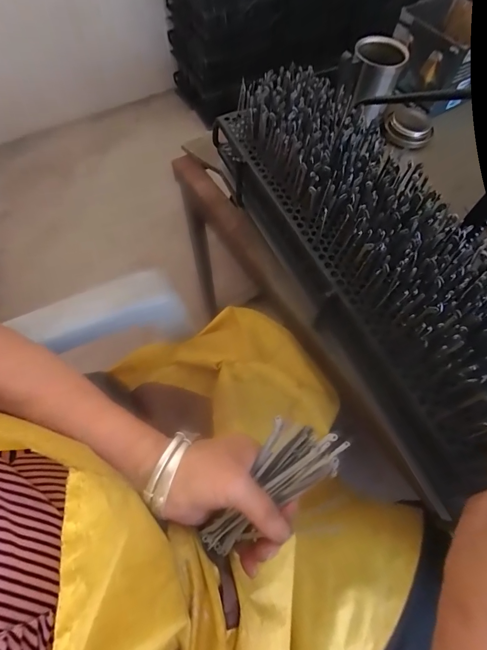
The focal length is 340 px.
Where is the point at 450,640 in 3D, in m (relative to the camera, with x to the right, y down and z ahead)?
(0.112, 0.171, 0.184)

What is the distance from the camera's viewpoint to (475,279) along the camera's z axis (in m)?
0.286

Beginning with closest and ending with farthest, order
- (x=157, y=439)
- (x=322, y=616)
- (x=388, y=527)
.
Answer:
(x=157, y=439), (x=322, y=616), (x=388, y=527)

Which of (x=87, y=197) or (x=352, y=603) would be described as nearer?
(x=352, y=603)

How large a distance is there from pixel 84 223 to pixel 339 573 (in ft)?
3.953

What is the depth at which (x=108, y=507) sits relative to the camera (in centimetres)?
18.5

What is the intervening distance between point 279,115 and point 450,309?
0.919ft

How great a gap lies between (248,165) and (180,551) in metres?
0.400

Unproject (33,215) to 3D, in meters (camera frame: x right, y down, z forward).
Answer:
(-0.716, -0.375, 1.158)

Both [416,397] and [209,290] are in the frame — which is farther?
[209,290]

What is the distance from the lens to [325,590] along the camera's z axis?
0.308m

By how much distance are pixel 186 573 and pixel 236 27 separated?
133.4 cm

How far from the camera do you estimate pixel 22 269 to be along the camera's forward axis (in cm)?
121.2

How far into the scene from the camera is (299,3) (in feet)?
3.399

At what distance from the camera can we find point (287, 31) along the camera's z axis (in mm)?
1094

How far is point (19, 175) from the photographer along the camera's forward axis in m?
1.191

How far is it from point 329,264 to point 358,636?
0.338 metres

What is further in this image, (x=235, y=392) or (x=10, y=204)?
(x=10, y=204)

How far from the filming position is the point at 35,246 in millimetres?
1189

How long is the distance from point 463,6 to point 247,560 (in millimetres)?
784

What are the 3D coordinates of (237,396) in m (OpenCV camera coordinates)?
(-0.006, 0.076, 0.364)

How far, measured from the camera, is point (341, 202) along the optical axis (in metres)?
0.334

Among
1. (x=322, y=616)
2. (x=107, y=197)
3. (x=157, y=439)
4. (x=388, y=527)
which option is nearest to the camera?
(x=157, y=439)
